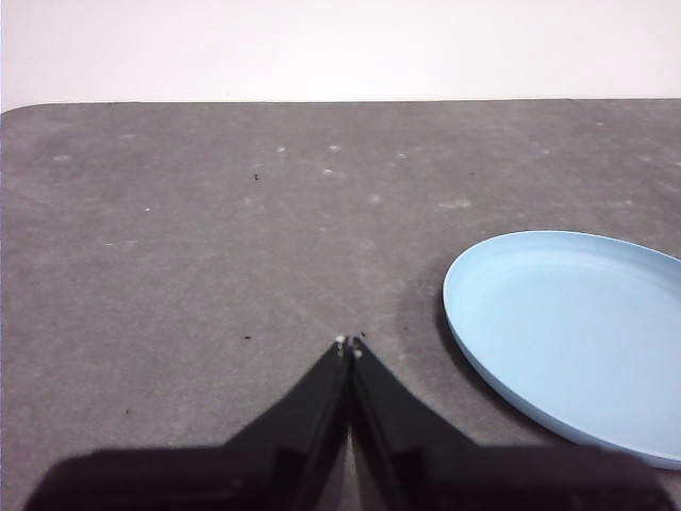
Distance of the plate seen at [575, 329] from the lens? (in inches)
That's 12 in.
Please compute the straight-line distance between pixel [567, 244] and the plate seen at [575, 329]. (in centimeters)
Roughly 9 cm.
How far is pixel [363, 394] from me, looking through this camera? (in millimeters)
Maybe 97 mm.
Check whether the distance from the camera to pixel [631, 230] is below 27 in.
Yes.
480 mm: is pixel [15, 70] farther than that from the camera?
Yes.
